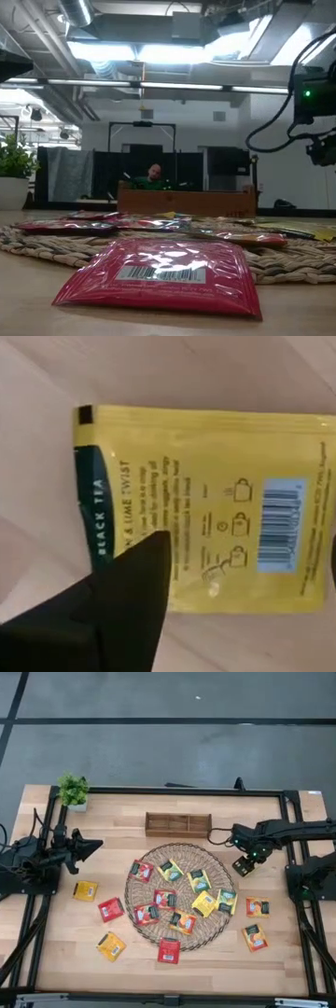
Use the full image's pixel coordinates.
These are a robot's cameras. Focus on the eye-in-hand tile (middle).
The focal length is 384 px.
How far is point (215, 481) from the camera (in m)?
0.11
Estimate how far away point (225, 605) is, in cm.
12.5
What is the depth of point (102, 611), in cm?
6.3
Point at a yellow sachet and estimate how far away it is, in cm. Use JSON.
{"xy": [217, 506], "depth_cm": 11.3}
